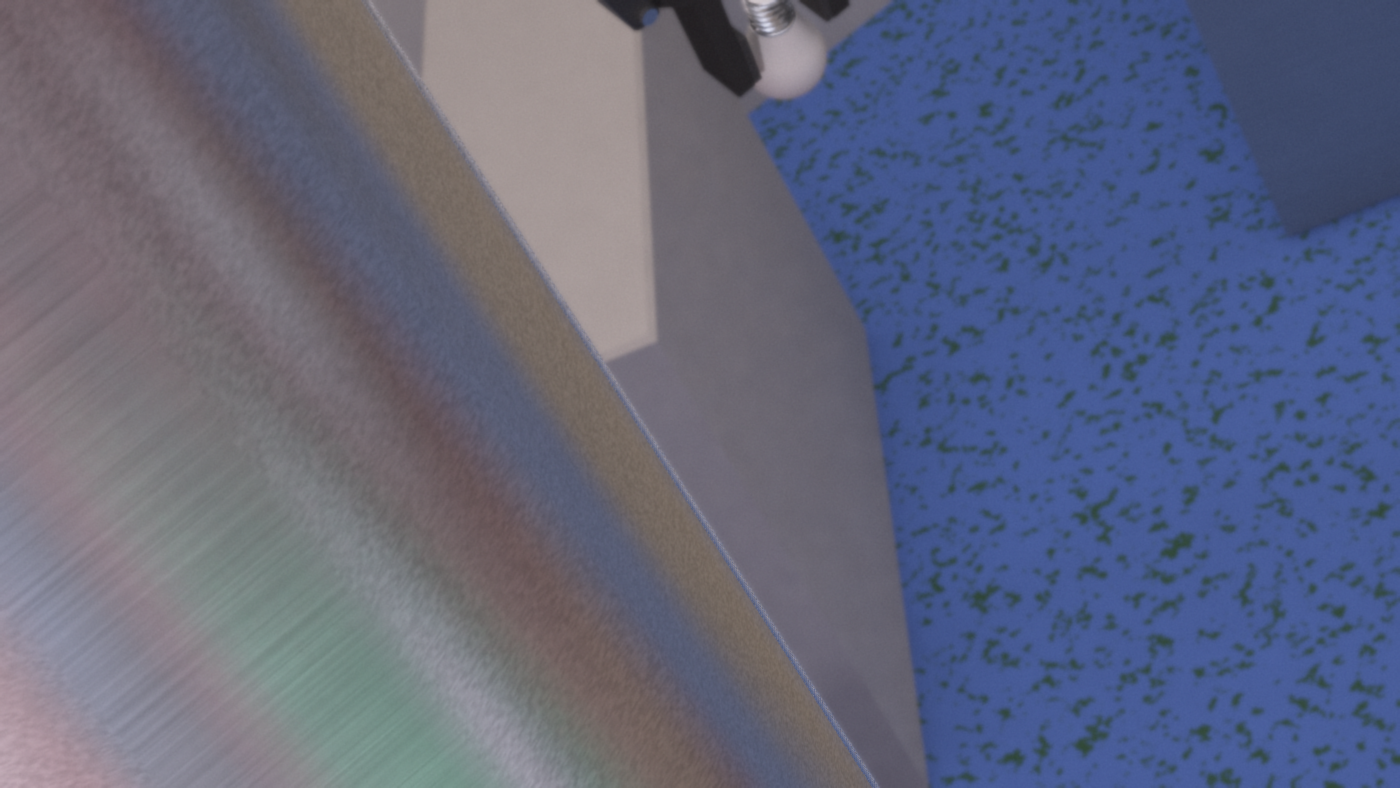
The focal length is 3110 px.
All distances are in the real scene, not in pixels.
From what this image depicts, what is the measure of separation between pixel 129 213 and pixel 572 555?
49 mm

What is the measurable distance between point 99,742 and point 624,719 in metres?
0.04

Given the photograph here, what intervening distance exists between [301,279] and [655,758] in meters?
0.05

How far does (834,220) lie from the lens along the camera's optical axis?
8.368ft

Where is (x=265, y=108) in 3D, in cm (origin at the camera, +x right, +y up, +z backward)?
(-2.8, 1.8, -20.0)

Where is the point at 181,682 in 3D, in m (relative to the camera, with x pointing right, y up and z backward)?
(-0.034, -0.019, -0.206)

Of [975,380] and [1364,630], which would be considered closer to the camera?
[1364,630]

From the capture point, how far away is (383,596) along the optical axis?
0.21 meters

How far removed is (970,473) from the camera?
88.37 inches

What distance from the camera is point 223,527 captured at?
0.664 feet

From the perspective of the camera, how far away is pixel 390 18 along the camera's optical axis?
2.52 metres

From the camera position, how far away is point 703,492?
1.86 meters

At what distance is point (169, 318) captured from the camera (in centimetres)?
19.5

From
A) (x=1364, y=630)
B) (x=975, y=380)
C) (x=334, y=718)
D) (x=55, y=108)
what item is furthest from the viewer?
(x=975, y=380)

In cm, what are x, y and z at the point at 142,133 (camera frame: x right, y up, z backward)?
(-3.4, 1.6, -19.2)

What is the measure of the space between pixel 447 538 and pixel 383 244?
0.071 ft

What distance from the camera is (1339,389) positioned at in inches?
84.18

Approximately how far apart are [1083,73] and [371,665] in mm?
2375

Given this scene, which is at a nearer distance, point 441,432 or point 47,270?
point 47,270

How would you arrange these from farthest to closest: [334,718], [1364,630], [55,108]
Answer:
[1364,630] → [334,718] → [55,108]

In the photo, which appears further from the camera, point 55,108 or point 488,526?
point 488,526

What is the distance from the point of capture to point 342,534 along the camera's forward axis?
209 millimetres
